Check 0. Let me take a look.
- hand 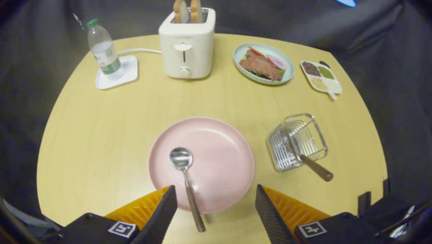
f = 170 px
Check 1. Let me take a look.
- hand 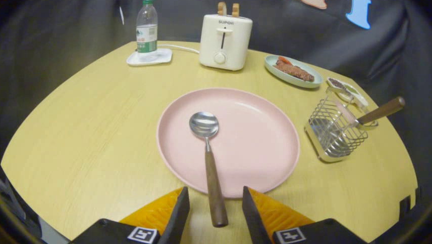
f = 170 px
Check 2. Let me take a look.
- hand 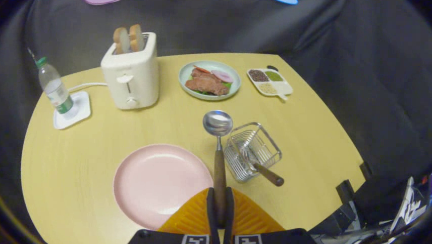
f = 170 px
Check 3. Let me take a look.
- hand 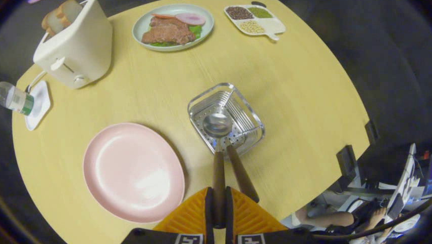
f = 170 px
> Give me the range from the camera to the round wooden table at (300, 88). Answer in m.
Along the camera's viewing axis, the round wooden table at (300, 88) is 0.374 meters out.
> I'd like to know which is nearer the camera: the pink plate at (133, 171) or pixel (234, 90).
Of pixel (234, 90) and the pink plate at (133, 171), the one nearer the lens is pixel (234, 90).
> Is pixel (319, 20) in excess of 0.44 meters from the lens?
yes
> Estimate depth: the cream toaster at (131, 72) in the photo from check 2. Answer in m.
The depth of the cream toaster at (131, 72) in the photo from check 2 is 0.313 meters.
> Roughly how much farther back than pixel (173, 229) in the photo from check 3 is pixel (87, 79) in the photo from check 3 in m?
Seen from the camera, pixel (87, 79) in the photo from check 3 lies further off than pixel (173, 229) in the photo from check 3 by about 0.190 meters.
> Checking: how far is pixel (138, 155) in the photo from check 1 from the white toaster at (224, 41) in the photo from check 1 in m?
Pixel (138, 155) in the photo from check 1 and the white toaster at (224, 41) in the photo from check 1 are 0.341 meters apart.
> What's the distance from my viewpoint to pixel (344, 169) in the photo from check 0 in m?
Measured from the camera, pixel (344, 169) in the photo from check 0 is 0.339 meters away.
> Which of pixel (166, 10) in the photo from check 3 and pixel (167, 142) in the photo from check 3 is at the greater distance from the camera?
Depth comparison of pixel (166, 10) in the photo from check 3 and pixel (167, 142) in the photo from check 3: the farther is pixel (166, 10) in the photo from check 3.
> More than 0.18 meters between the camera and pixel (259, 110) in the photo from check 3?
yes
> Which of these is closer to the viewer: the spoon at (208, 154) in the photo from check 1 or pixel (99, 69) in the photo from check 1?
In the comparison between the spoon at (208, 154) in the photo from check 1 and pixel (99, 69) in the photo from check 1, the closer to the camera is the spoon at (208, 154) in the photo from check 1.
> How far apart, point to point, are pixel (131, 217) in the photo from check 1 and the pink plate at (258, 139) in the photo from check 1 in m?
Measured point to point, pixel (131, 217) in the photo from check 1 and the pink plate at (258, 139) in the photo from check 1 are 0.210 meters apart.
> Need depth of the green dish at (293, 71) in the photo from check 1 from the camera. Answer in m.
By my estimate, the green dish at (293, 71) in the photo from check 1 is 0.423 meters from the camera.
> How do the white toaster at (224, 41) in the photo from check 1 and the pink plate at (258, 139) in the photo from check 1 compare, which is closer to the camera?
In the comparison between the white toaster at (224, 41) in the photo from check 1 and the pink plate at (258, 139) in the photo from check 1, the closer to the camera is the pink plate.
